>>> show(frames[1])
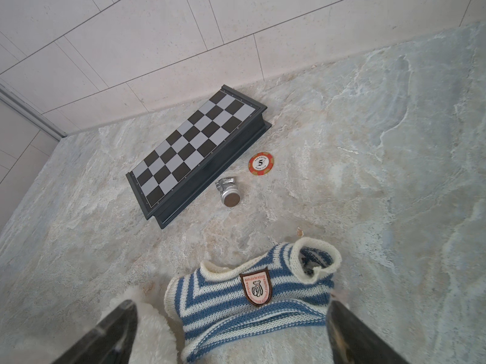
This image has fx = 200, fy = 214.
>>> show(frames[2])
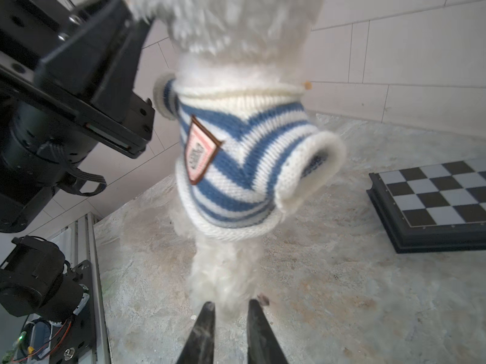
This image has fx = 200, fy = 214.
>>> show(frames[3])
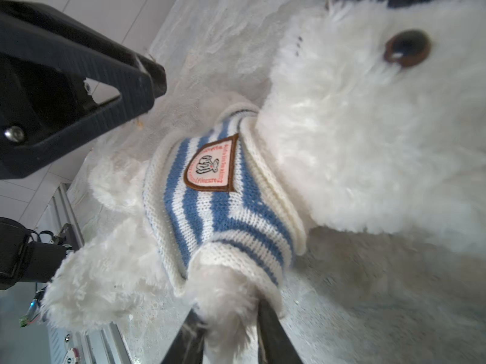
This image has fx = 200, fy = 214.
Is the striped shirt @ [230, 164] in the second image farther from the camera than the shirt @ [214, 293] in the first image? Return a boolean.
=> false
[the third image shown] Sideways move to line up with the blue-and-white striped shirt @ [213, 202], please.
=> left 0.6cm
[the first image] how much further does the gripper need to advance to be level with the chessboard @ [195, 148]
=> 28.1cm
